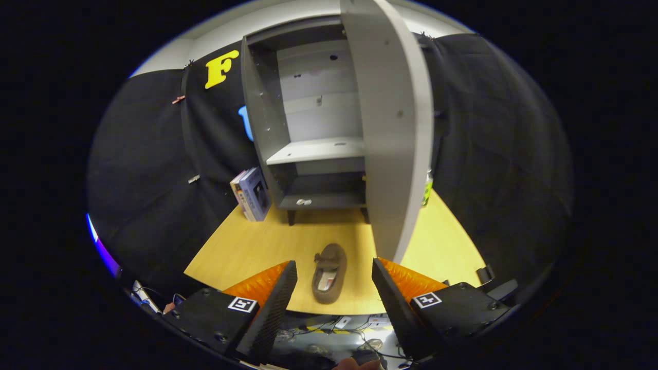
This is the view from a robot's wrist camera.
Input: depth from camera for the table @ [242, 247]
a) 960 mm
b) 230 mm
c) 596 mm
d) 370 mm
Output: c
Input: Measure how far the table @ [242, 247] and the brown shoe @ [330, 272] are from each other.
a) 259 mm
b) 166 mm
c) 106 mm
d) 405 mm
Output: d
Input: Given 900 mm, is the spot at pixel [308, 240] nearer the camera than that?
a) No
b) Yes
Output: b
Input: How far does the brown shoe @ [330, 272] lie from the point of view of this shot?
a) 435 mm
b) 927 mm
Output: a
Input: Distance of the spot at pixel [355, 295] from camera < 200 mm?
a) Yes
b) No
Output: b
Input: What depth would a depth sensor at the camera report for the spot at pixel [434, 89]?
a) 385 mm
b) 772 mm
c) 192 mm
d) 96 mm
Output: b
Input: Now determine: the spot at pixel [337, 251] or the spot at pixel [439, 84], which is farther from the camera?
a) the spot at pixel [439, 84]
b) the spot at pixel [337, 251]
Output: a
